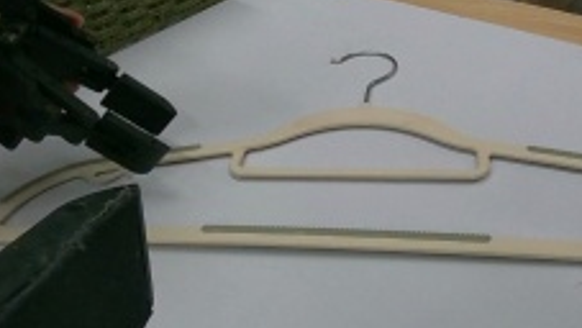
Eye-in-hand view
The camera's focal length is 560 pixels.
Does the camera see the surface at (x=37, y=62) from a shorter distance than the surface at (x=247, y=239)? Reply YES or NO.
NO
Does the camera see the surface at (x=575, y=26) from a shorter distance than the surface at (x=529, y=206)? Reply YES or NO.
NO
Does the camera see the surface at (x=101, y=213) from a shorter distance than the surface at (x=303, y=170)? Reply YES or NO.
YES
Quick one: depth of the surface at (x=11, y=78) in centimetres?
29.2
